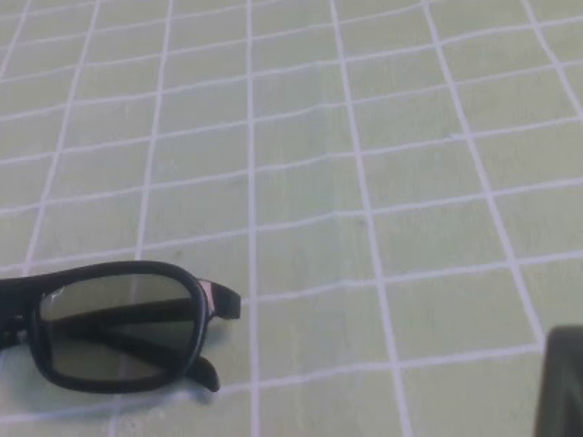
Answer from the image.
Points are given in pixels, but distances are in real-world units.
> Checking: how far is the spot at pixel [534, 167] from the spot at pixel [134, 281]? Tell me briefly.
Roughly 17.9 cm in a straight line.
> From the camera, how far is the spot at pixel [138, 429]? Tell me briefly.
Its depth is about 29.9 cm.
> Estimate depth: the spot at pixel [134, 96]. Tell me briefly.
I'd say 47.5 cm.
